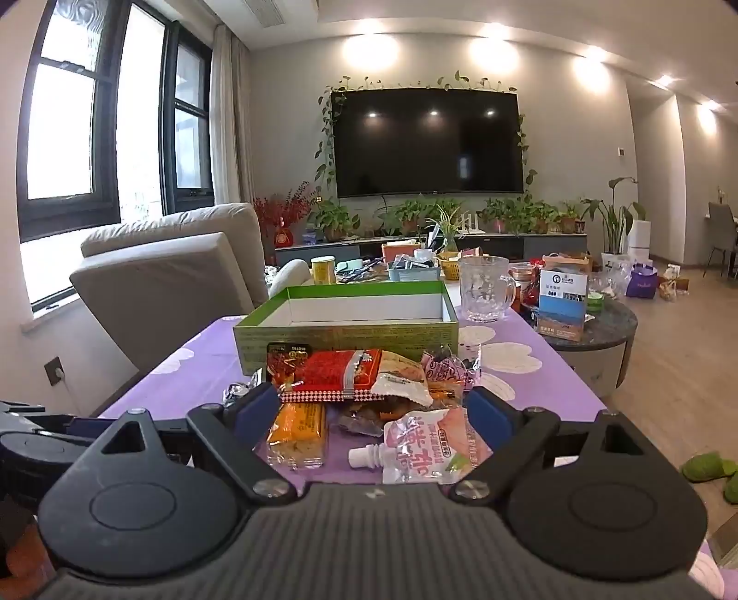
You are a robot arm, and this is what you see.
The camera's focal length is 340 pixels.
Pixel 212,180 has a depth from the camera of 2.3 m.
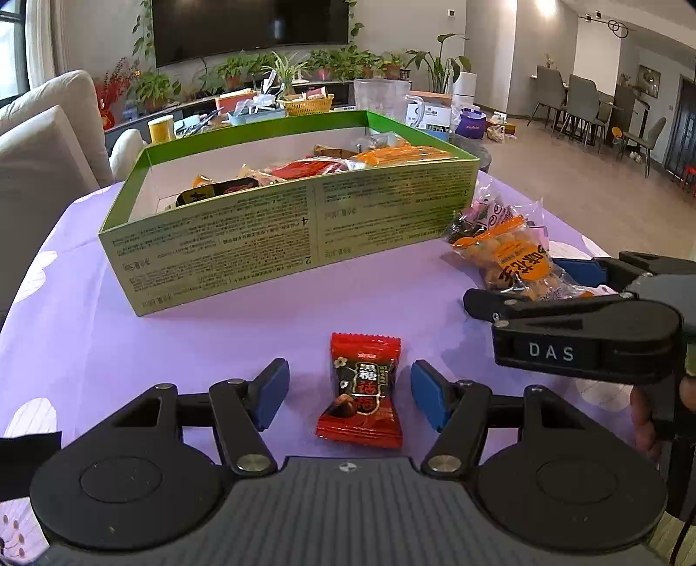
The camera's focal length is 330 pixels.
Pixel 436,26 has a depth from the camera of 2.4 m.
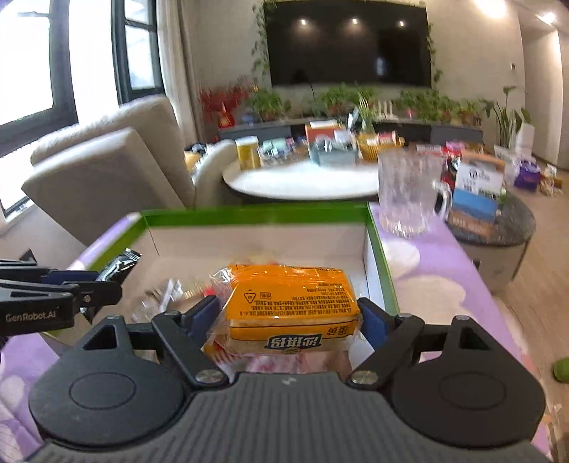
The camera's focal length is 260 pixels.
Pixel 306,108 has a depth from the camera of 2.3 m.
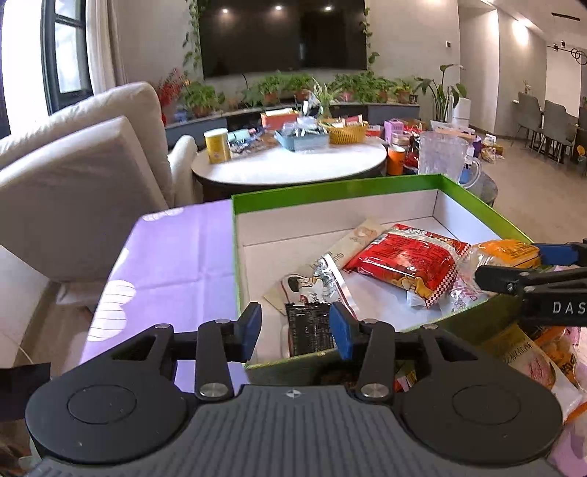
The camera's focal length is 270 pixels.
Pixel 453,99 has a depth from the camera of 2.3 m.
